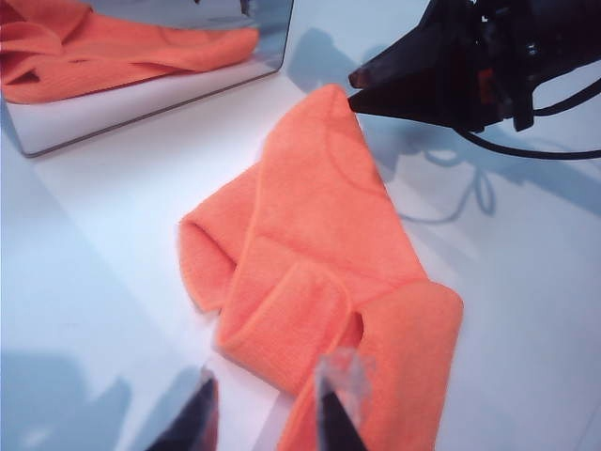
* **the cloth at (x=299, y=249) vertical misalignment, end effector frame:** down 57 millimetres
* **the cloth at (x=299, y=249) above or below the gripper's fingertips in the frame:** above
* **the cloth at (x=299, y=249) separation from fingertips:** 163 millimetres
